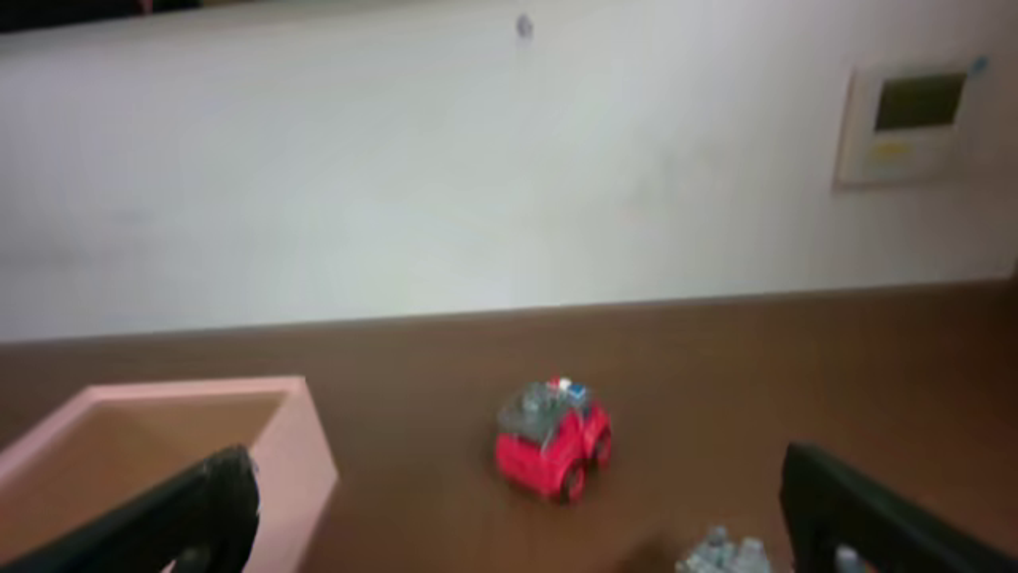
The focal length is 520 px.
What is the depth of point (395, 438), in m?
0.462
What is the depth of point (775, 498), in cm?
36.5
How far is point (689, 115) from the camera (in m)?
0.530
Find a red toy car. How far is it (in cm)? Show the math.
Position in the image: (552, 443)
Opposite edges: (529, 486), (579, 385)
Size in pixels = √((579 - 529)² + (486 - 385)²) = 113 px
Real size ≈ 8.2 cm
Distance = focal length · real size / size in pixels = 520 · 8.2 / 113 = 37.7 cm
